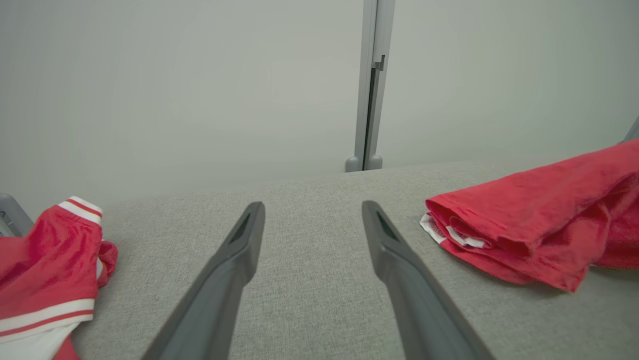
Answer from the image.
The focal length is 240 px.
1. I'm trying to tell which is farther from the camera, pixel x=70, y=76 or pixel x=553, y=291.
pixel x=70, y=76
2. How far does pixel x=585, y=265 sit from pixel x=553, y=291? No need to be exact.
3 cm
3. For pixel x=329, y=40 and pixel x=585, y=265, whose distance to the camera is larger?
pixel x=329, y=40
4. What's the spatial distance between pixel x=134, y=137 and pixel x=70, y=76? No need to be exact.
17 cm
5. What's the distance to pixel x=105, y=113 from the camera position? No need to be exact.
55 cm
